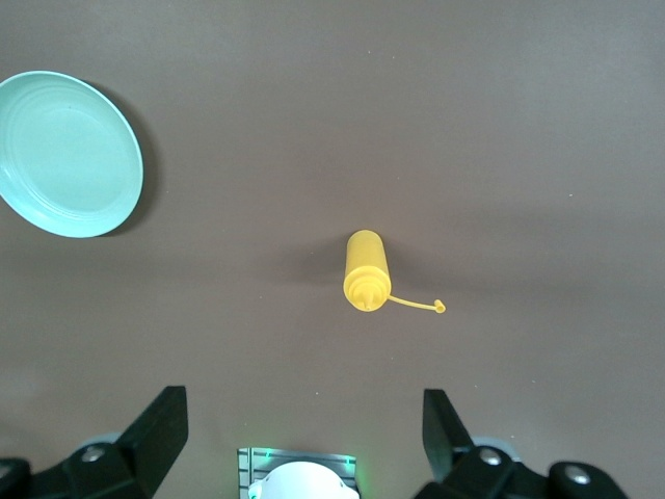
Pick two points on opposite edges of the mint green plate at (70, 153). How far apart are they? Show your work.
Physical size ≈ 19.6 cm
Edges: (71, 77), (71, 236)
Apparent size = 236 - 77 = 159 px
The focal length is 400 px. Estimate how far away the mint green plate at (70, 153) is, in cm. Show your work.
Distance = focal length * physical size / apparent size = 400 * 19.6 / 159 = 49.3 cm
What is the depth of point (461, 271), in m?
0.54
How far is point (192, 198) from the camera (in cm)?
52.3
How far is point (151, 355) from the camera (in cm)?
60.8
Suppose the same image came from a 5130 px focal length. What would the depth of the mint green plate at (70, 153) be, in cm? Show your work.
Distance = focal length * physical size / apparent size = 5130 * 19.6 / 159 = 632.4 cm
